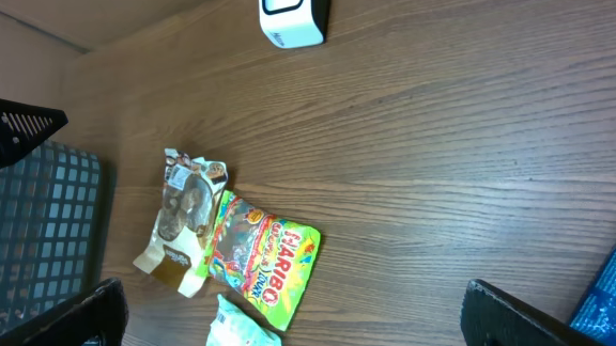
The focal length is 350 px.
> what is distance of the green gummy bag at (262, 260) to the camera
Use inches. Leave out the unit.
19.1
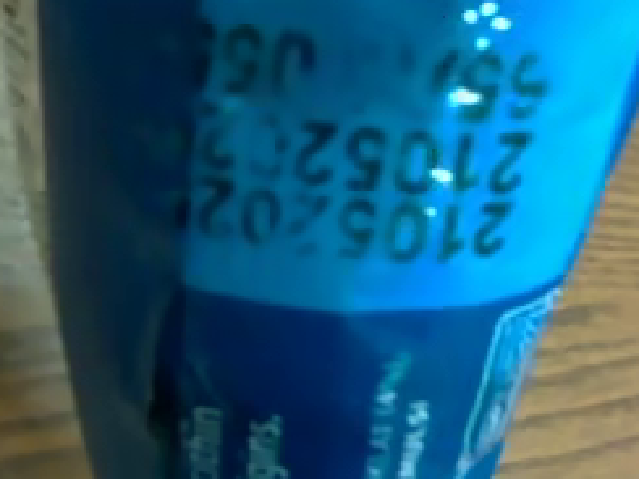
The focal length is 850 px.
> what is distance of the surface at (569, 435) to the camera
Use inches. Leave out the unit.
9.3
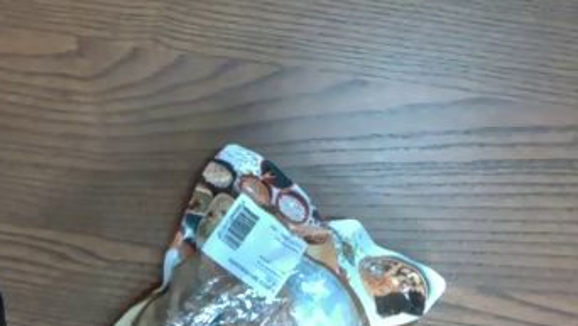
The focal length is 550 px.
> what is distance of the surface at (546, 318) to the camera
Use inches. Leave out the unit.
13.9
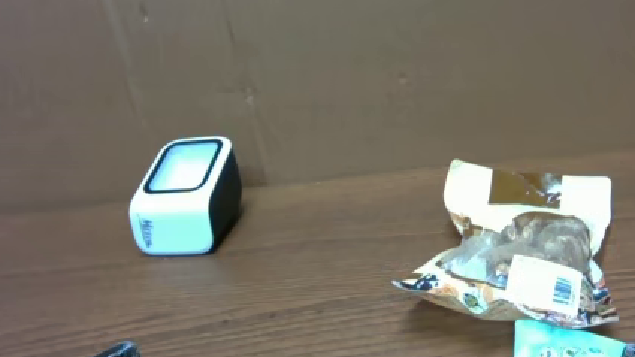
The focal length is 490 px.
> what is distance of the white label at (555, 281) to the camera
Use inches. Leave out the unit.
12.8
